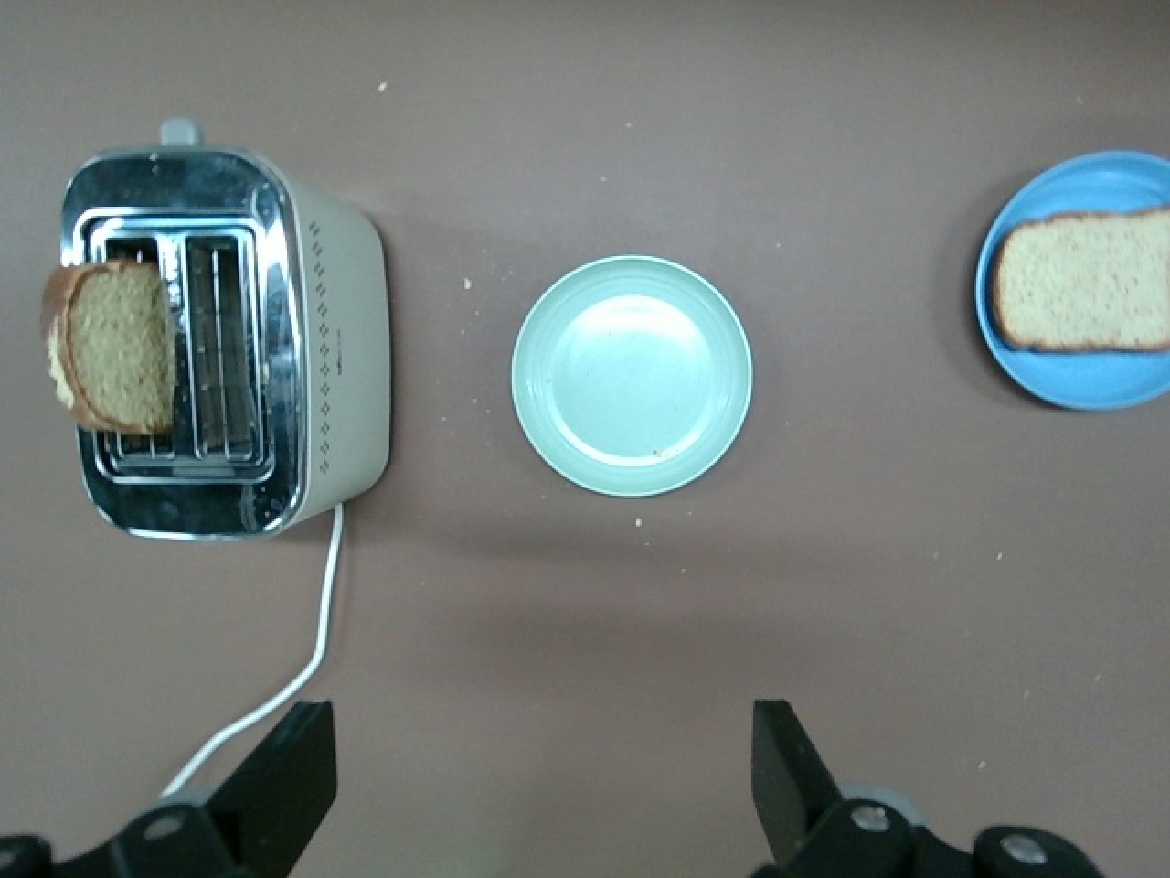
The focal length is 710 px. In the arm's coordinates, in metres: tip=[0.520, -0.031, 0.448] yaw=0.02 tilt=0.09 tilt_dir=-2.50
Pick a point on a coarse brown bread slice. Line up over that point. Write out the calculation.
Coarse brown bread slice: pixel (106, 330)
Spot straight below the gripper: (619, 444)
Error right in the image ≈ -0.297 m
Error up in the image ≈ 0.100 m
Image right, in the arm's axes = (cos(yaw), sin(yaw)) = (cos(0.02), sin(0.02)) = (1.000, 0.020)
Image up, in the arm's axes = (-sin(yaw), cos(yaw)) = (-0.020, 1.000)
Move = error right * image right + error up * image up = -0.297 * (1.000, 0.020) + 0.100 * (-0.020, 1.000) = (-0.299, 0.094) m
New position = tip + move = (0.520, -0.031) + (-0.299, 0.094) = (0.221, 0.063) m
Distance to move = sqrt((-0.299)^2 + 0.094^2) = 0.313 m
Lined up before moving (within 0.02 m)? 0.313 >= 0.02, so no
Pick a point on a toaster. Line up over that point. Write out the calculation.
Toaster: pixel (269, 266)
Spot straight below the gripper: (619, 444)
Error right in the image ≈ -0.206 m
Error up in the image ≈ 0.137 m
Image right, in the arm's axes = (cos(yaw), sin(yaw)) = (cos(0.02), sin(0.02)) = (1.000, 0.020)
Image up, in the arm's axes = (-sin(yaw), cos(yaw)) = (-0.020, 1.000)
Move = error right * image right + error up * image up = -0.206 * (1.000, 0.020) + 0.137 * (-0.020, 1.000) = (-0.209, 0.133) m
New position = tip + move = (0.520, -0.031) + (-0.209, 0.133) = (0.311, 0.102) m
Distance to move = sqrt((-0.209)^2 + 0.133^2) = 0.248 m
Lined up before moving (within 0.02 m)? 0.248 >= 0.02, so no
